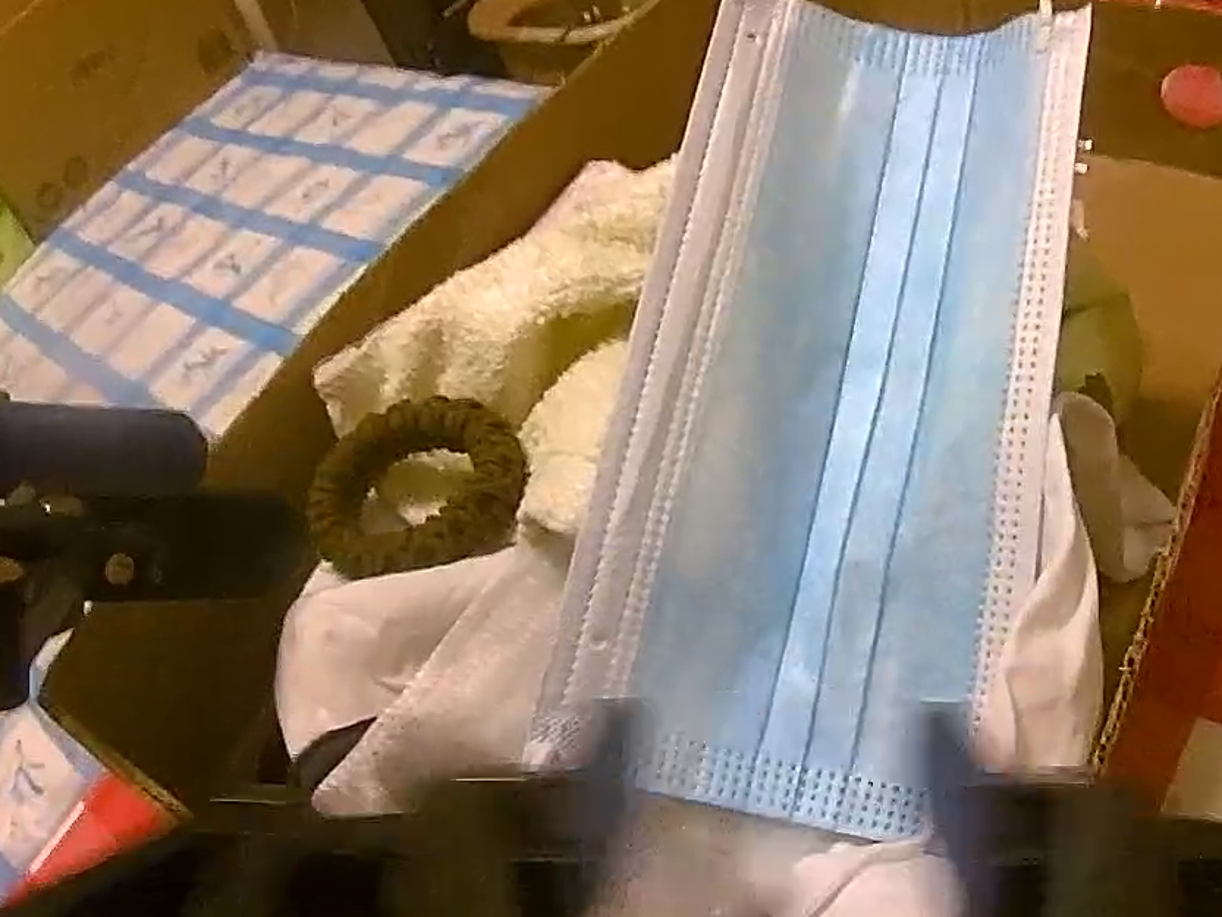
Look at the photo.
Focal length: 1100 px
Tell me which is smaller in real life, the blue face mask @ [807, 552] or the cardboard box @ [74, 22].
blue face mask
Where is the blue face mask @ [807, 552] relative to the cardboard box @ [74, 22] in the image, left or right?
right
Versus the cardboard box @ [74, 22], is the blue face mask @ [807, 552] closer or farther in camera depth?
closer
